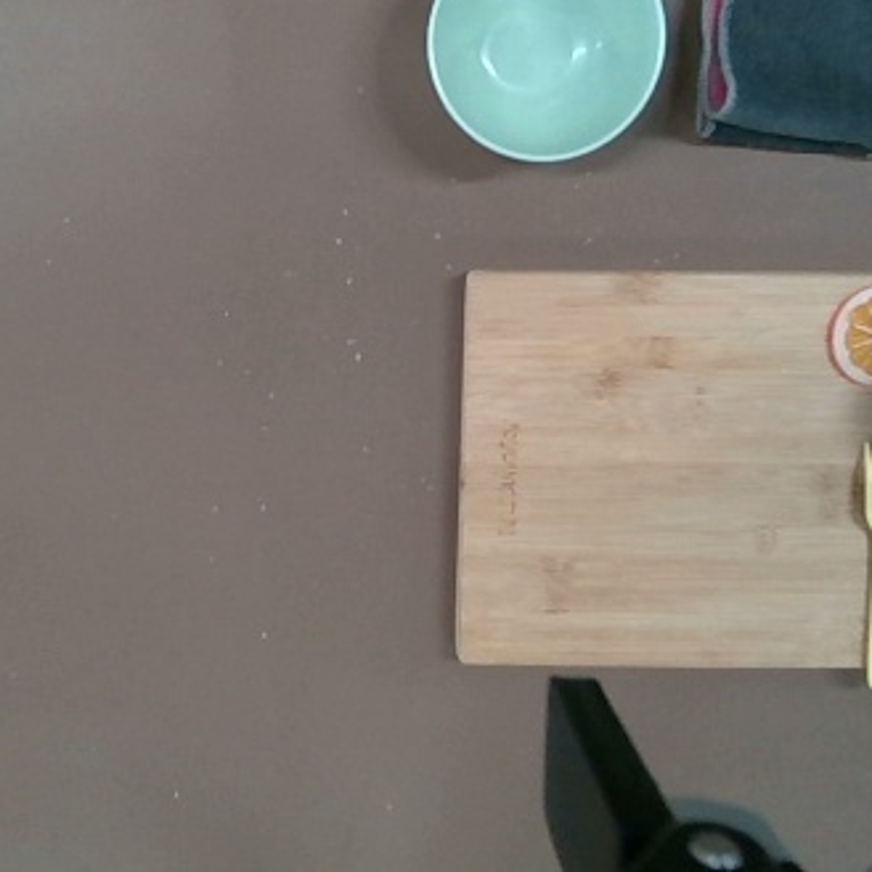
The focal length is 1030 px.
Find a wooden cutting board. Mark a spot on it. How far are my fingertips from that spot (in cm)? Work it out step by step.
Where the fingertips would meet: pixel (254, 701), depth ≈ 16.4 cm
Wooden cutting board: pixel (661, 510), depth ≈ 59.5 cm
Ahead = object depth - fingertip depth = 59.5 - 16.4 = 43.1 cm
Right of the fingertips ≈ 20.8 cm
Down from the fingertips ≈ 4.6 cm
Straight-line distance = √(ahead² + right² + down²) = √(43.1² + 20.8² + 4.6²) = 48.1 cm
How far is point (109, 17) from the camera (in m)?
0.57
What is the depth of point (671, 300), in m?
0.57
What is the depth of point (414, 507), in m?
0.61
